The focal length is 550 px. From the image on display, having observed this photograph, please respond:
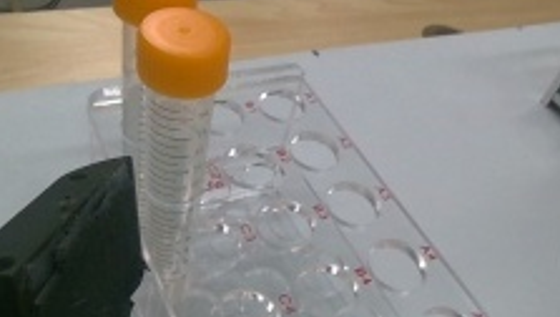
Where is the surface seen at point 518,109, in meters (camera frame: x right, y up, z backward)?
(0.158, 0.032, -0.356)

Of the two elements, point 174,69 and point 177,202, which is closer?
point 174,69

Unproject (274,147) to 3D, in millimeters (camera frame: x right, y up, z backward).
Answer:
(-1, 4, -178)

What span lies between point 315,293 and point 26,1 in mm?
1606

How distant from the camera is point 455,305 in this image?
0.482 ft

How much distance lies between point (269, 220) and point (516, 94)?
276mm

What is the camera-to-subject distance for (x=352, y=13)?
17.51 inches

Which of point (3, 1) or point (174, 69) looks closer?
point (174, 69)

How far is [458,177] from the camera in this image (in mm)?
294

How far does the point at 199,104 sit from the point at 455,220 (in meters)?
0.18

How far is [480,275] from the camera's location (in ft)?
0.81

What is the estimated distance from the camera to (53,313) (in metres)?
0.07

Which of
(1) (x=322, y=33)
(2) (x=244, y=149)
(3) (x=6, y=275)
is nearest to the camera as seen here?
(3) (x=6, y=275)

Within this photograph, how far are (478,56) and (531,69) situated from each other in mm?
42

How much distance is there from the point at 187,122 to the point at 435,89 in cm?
25.4

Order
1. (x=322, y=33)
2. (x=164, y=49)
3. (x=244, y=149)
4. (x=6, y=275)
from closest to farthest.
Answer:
(x=6, y=275) → (x=164, y=49) → (x=244, y=149) → (x=322, y=33)

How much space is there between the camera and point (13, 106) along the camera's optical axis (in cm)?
26.6

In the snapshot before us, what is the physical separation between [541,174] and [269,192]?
0.21m

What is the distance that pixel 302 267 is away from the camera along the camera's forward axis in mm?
147

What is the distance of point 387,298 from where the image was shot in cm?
14.5

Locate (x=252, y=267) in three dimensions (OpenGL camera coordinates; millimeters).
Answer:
(-7, -29, -144)

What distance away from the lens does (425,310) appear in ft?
0.47

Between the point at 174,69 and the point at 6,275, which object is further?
the point at 174,69
